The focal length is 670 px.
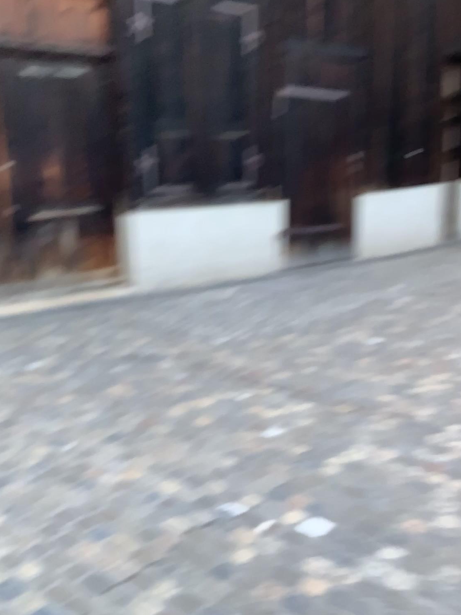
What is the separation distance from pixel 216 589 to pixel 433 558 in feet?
2.37

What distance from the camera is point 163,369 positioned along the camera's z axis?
4.24m

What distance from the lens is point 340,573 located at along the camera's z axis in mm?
2117

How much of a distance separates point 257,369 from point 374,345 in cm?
100

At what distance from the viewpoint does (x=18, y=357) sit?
461 cm

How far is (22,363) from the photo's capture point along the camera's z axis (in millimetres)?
4454

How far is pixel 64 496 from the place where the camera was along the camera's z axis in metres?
2.65

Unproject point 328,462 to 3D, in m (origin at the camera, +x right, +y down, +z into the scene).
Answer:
(0.42, 0.67, 2.88)

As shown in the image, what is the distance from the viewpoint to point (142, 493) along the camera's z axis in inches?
105

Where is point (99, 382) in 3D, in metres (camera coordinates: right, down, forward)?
(-0.80, 0.45, 4.02)

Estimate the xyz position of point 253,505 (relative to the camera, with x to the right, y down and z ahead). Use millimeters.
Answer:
(89, 761, 2542)

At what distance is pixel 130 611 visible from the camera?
6.50ft

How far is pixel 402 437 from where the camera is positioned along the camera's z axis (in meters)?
3.12

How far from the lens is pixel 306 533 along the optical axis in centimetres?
234
